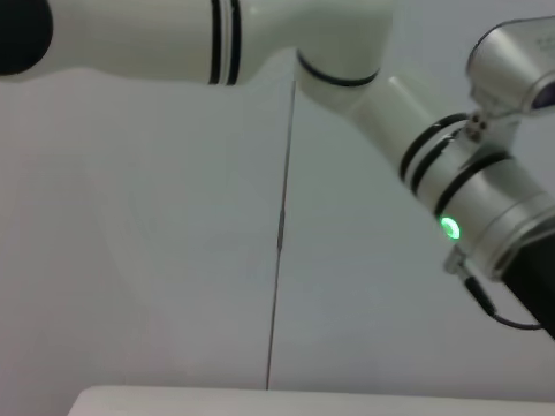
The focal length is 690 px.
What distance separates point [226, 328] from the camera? Approximately 782 mm.
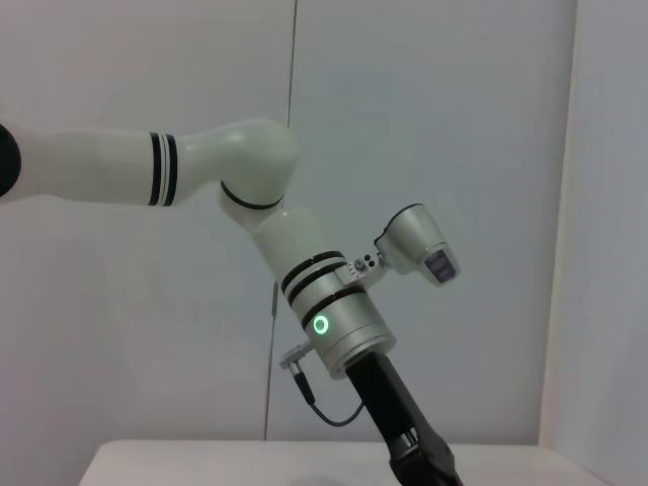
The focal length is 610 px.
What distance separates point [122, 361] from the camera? Approximately 756 mm.
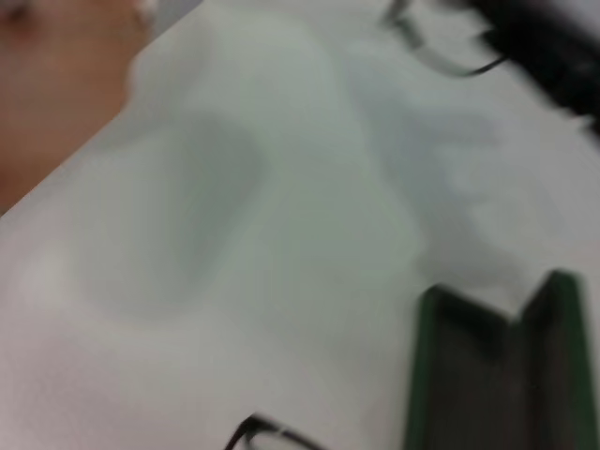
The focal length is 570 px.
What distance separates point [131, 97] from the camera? Approximately 372 mm.
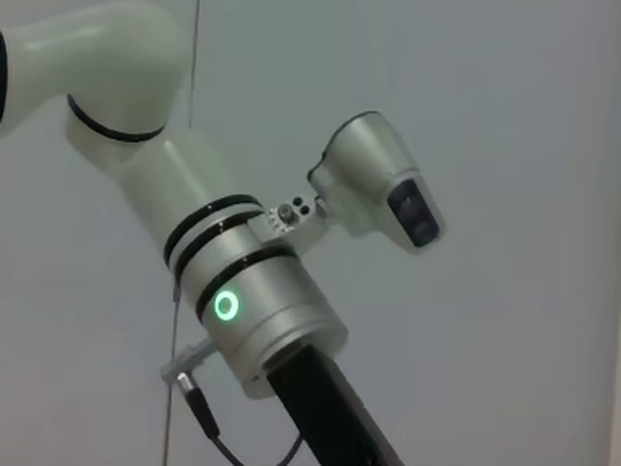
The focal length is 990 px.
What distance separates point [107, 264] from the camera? Approximately 776 mm.
